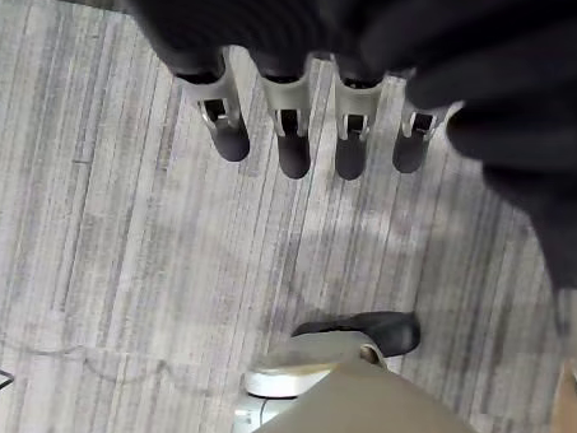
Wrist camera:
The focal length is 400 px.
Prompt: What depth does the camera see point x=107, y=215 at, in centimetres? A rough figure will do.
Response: 62 cm

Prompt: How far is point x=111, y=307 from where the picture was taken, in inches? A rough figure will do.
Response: 24 in

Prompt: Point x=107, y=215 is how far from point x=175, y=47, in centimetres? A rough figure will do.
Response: 57 cm

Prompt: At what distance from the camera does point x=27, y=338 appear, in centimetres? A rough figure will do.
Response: 62 cm

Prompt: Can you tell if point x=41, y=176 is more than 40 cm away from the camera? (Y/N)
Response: Y

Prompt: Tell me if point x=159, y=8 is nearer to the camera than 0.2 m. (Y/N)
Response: Y

